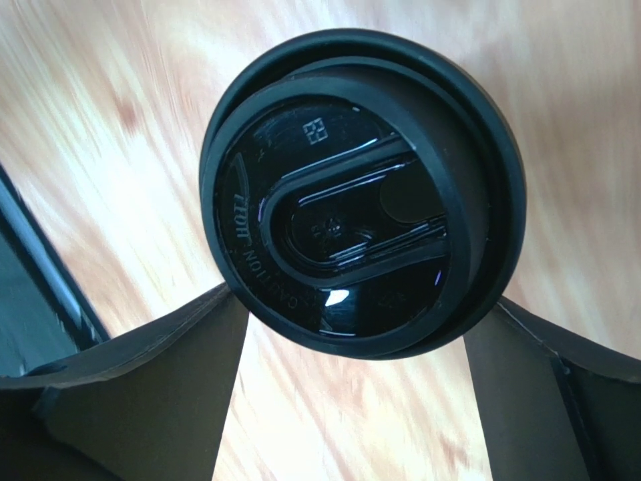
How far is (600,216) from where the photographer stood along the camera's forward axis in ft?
0.558

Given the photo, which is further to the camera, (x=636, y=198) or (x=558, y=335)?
(x=636, y=198)

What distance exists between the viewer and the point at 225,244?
0.384ft

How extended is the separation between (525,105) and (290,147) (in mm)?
116

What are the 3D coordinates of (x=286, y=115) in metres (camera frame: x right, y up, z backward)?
(-0.008, 0.029, -0.100)

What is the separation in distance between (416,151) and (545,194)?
115 mm

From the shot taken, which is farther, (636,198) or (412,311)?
(636,198)

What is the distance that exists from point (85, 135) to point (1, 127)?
69 millimetres

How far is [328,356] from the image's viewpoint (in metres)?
0.250

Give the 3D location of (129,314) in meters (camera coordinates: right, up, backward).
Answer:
(-0.129, -0.050, -0.303)

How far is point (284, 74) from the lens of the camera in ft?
0.363

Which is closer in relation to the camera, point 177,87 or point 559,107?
point 559,107

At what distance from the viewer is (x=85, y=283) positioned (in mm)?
309

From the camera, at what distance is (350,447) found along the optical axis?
0.881ft

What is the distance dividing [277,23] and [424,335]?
160mm

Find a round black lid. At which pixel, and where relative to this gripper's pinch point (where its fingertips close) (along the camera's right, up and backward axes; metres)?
(358, 190), offset (-0.002, 0.028, 0.049)

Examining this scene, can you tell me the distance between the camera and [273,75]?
0.112 m

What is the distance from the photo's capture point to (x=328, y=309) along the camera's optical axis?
11.0 centimetres
